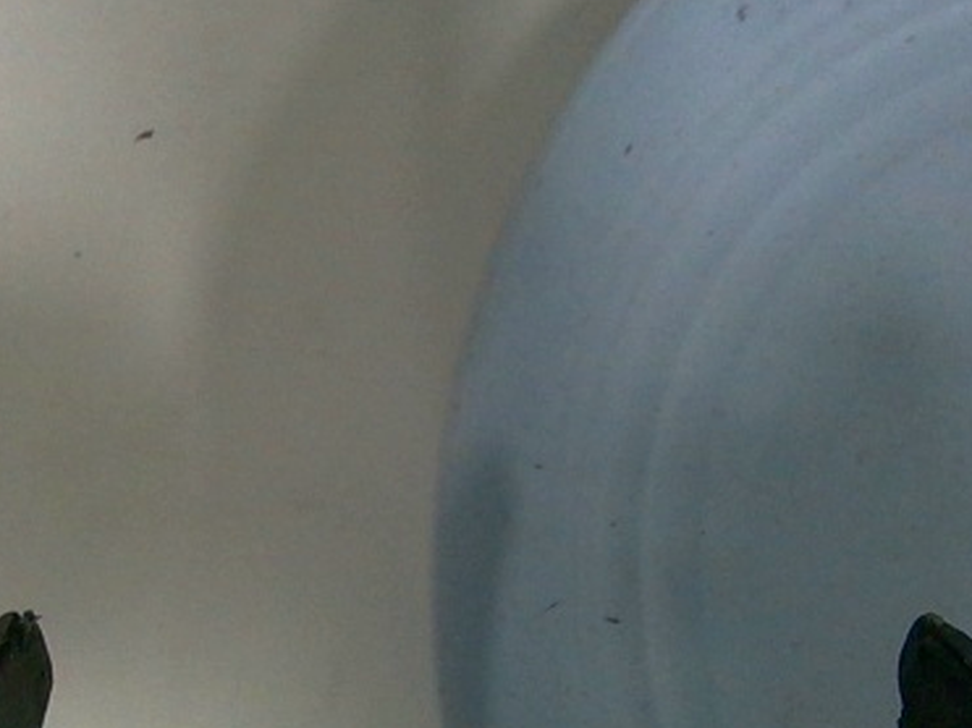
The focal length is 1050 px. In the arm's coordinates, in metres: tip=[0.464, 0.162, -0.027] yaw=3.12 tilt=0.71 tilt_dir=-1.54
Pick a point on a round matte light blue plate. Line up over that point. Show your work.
Round matte light blue plate: at (831, 415)
Where the gripper would land: (433, 617)
Offset right in the picture ≈ 0.054 m
Offset up in the picture ≈ 0.027 m
Picture right, in the arm's axes = (cos(yaw), sin(yaw)) = (cos(3.12), sin(3.12)) = (-1.000, 0.022)
Picture up, in the arm's axes = (-sin(yaw), cos(yaw)) = (-0.022, -1.000)
Move = offset right × picture right + offset up × picture up = 0.054 × (-1.000, 0.022) + 0.027 × (-0.022, -1.000) = (-0.055, -0.026) m
Target = tip + move = (0.464, 0.162) + (-0.055, -0.026) = (0.409, 0.136) m
Length of the move = √((-0.055)² + (-0.026)²) = 0.061 m
Lined up before moving (within 0.02 m)? 0.061 ≥ 0.02, so no
